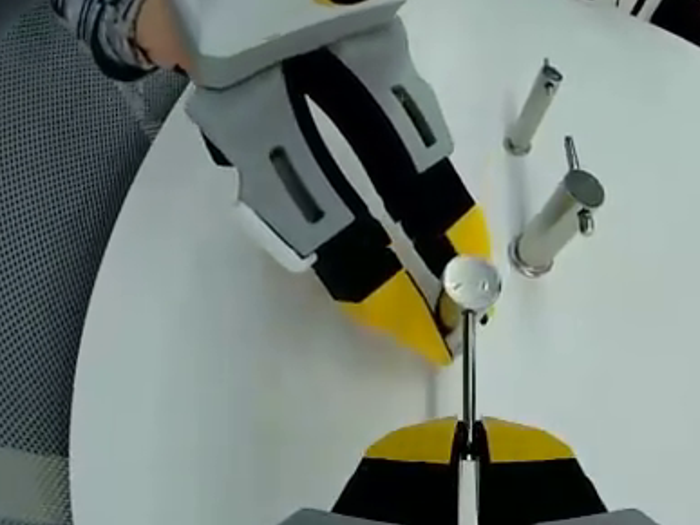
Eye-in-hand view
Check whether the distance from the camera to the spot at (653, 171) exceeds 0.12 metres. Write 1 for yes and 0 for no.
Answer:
1
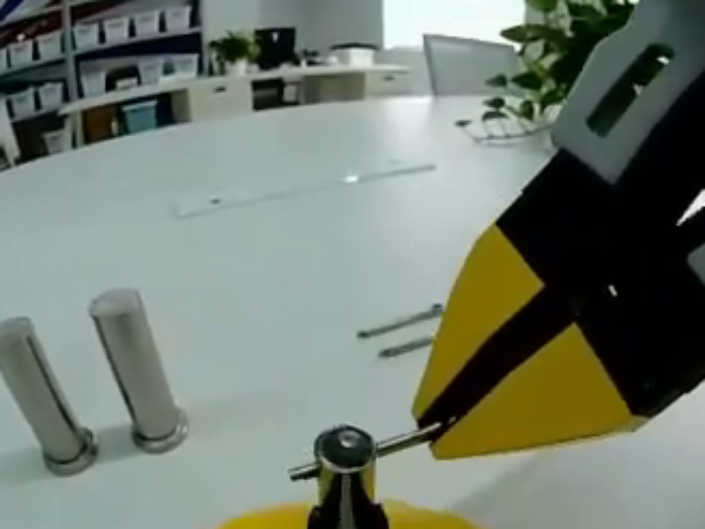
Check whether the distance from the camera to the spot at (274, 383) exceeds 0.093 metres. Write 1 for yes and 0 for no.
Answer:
1
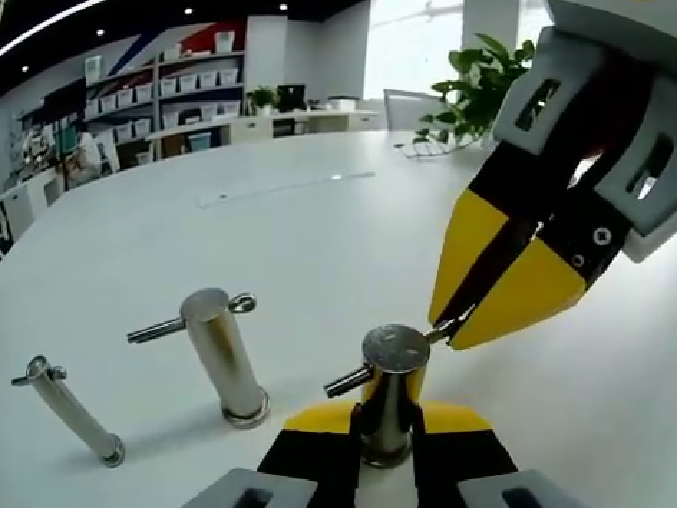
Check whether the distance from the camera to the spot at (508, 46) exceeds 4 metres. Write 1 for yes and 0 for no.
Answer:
0
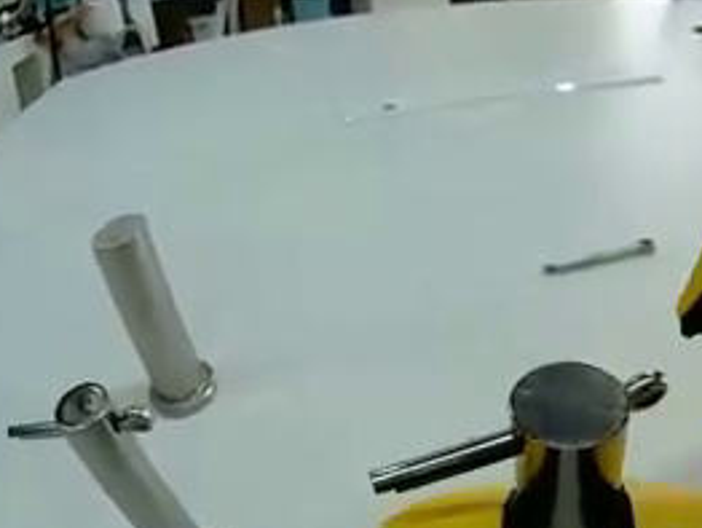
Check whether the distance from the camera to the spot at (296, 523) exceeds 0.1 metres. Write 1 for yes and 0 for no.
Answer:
1
